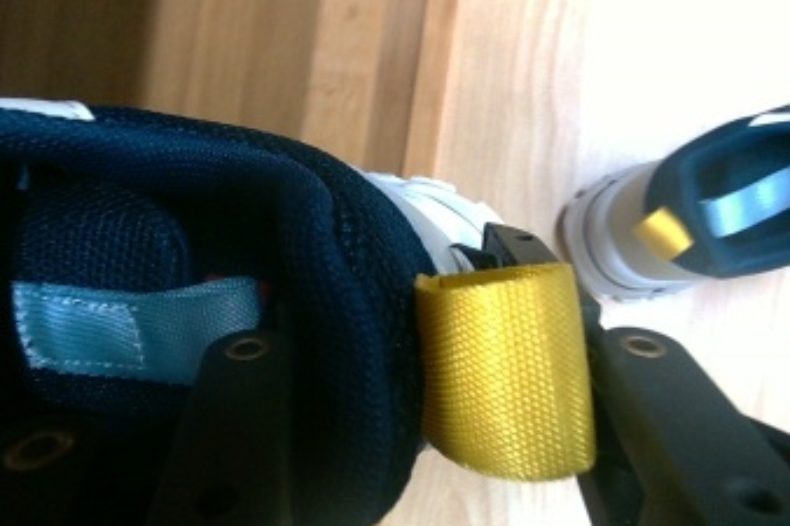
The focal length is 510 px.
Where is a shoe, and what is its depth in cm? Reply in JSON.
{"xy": [756, 204], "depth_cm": 23.5}
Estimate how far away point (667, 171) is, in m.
0.249
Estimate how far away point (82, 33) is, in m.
0.398
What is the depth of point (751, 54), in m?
0.311
